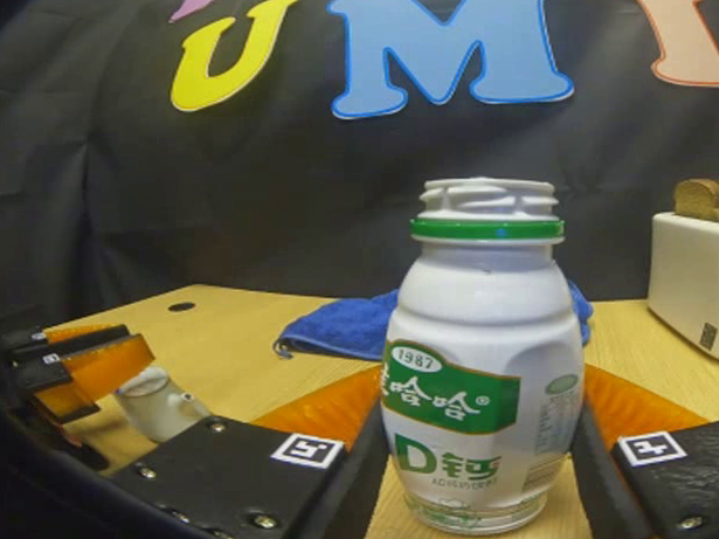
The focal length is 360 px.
So which is further, the point at x=565, y=27 or the bottle seen at x=479, y=359?
The point at x=565, y=27
i need the depth for the point at x=648, y=27
25.0 cm
Depth reading at the point at x=407, y=398?
9.2 cm
Is the gap between the camera and the point at x=673, y=225 smaller than 20 cm?
No
